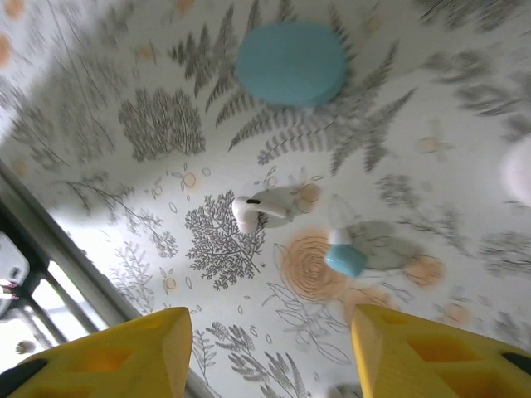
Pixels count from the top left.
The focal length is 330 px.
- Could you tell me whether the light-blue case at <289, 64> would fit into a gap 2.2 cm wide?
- No
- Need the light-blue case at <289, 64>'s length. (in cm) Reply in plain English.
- Taking its longest dimension, the light-blue case at <289, 64> measures about 6.0 cm.
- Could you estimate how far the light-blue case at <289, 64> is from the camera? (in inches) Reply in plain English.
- The camera is separated from the light-blue case at <289, 64> by 6.6 in.
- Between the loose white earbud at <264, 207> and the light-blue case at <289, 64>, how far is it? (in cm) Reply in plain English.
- The segment joining the light-blue case at <289, 64> and the loose white earbud at <264, 207> has a length of 7.9 cm.
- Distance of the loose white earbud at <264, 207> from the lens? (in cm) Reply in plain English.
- Along the camera's viewing axis, the loose white earbud at <264, 207> is 18.8 cm out.
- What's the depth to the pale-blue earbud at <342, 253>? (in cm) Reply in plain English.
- Looking through the camera, the pale-blue earbud at <342, 253> is about 17.2 cm away.
